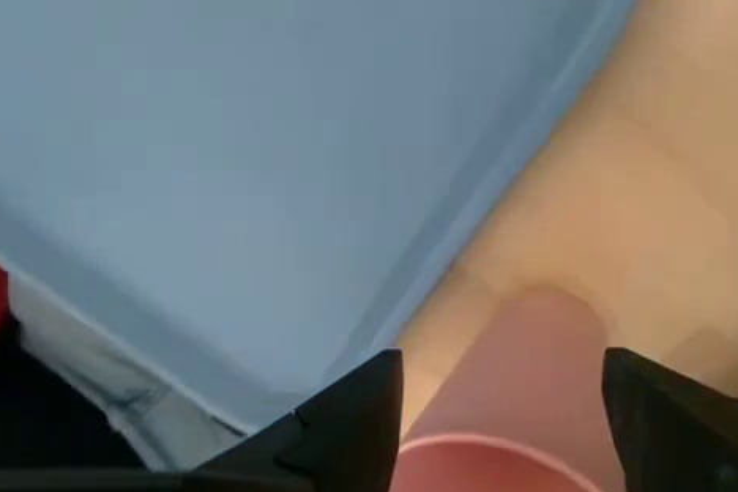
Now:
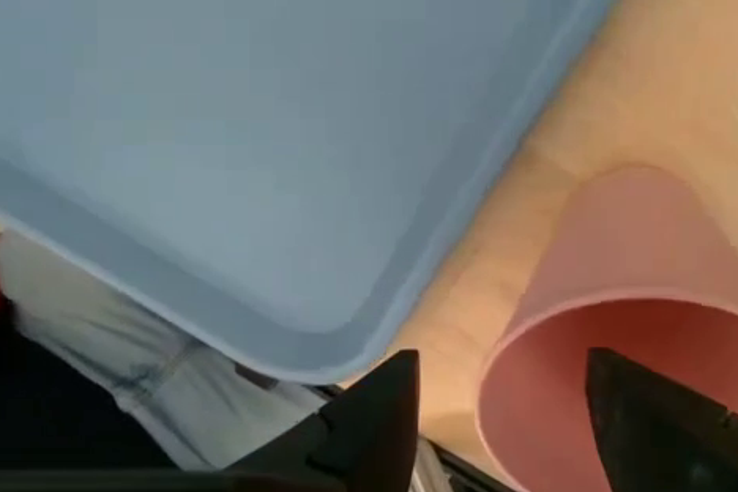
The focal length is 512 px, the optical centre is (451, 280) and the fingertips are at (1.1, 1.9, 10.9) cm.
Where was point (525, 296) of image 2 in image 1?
[424, 413]
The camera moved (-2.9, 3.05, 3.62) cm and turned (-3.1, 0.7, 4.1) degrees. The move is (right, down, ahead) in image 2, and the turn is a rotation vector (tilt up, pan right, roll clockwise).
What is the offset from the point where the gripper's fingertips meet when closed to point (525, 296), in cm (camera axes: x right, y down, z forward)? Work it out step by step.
In image 1: (424, 413)
Lens distortion: small
Corrected for the turn = (424, 413) rotated by (3.1, -0.7, -4.1) degrees = (427, 386)
Disparity in x = 427 - 525 = -98 px
Pixels from centre = 427 - 451 = -24 px
Depth = (focal length * move right - pixels from centre * move ahead) / disparity = (512 * (-2.9) - (-24) * 3.62) / (-98) = (-1484.8 - (-86.88)) / (-98) = -1397.92 / (-98) = 14.3 cm
Right of the camera = (x - centre x) * depth / focal length = (525 - 451) * 14.3 / 512 = 2.1 cm
Down from the camera = (y - centre y) * depth / focal length = (296 - 280) * 14.3 / 512 = 0.4 cm
From the fingertips = (right, down, depth) - fingertips = (2.1, 0.4, 14.3) - (1.1, 1.9, 10.9) = (1.0, -1.5, 3.4) cm
If I closed now, would that point be between the fingertips? no
